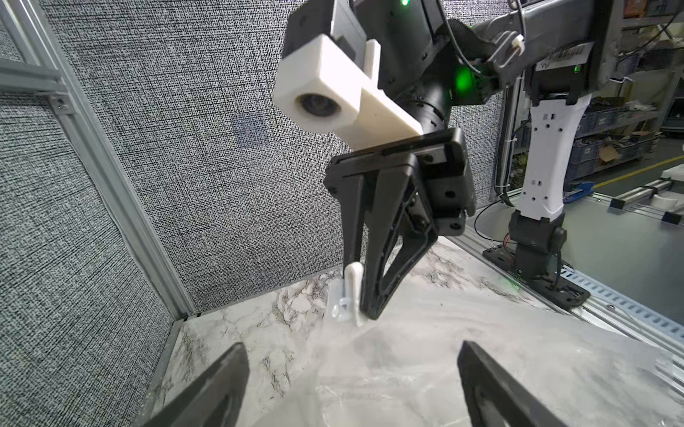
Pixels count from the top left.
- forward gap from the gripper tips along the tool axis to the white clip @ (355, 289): 0.036 metres
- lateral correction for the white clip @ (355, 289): 0.003 metres to the right
